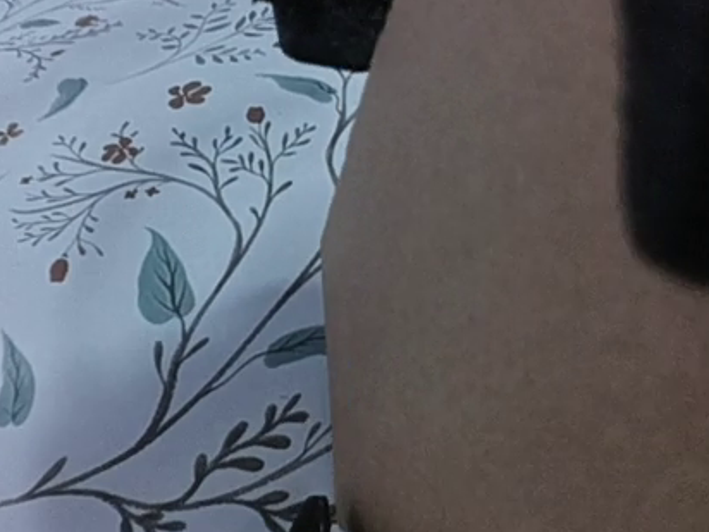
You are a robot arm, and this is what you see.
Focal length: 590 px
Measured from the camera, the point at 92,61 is 213 mm away.
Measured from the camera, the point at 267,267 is 147 mm away.
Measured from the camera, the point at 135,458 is 112 mm away.
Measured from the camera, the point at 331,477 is 112 mm away.
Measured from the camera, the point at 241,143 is 179 mm away.
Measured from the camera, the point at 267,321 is 136 mm away.
